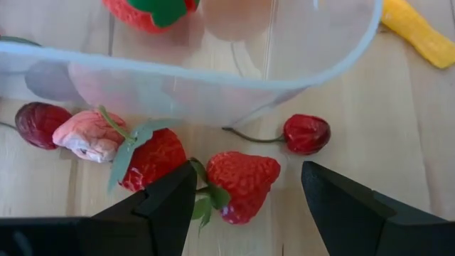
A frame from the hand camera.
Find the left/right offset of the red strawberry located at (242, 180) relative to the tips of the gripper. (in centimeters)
Left 0.5 cm
